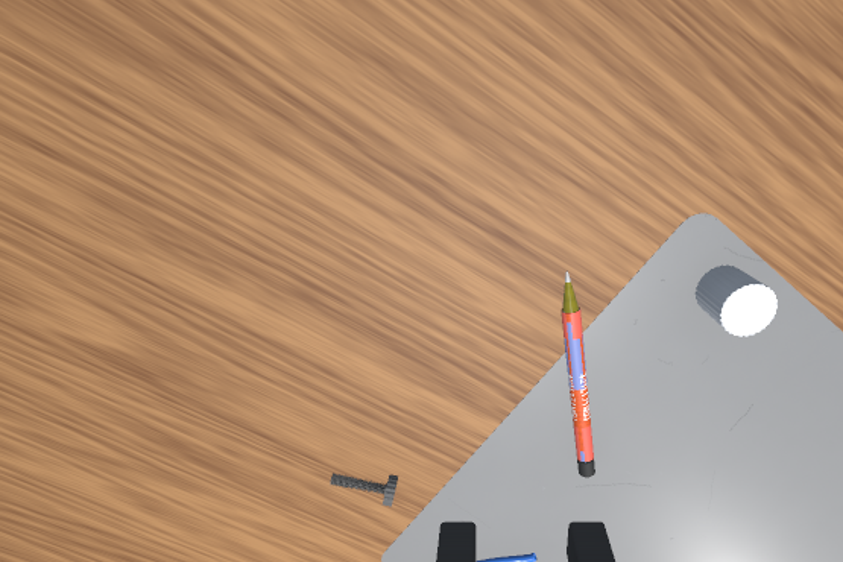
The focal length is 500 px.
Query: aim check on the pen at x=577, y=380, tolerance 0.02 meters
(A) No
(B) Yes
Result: A
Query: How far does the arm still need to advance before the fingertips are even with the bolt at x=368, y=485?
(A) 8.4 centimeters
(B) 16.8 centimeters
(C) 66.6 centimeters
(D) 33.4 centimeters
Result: A
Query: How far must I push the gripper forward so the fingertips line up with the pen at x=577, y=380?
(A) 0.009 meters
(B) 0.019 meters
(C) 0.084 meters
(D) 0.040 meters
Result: C
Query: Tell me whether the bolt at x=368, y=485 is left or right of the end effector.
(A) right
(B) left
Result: B
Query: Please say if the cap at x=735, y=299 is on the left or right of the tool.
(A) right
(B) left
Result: A
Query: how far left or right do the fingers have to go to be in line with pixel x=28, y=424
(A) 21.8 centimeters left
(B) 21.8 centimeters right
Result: A
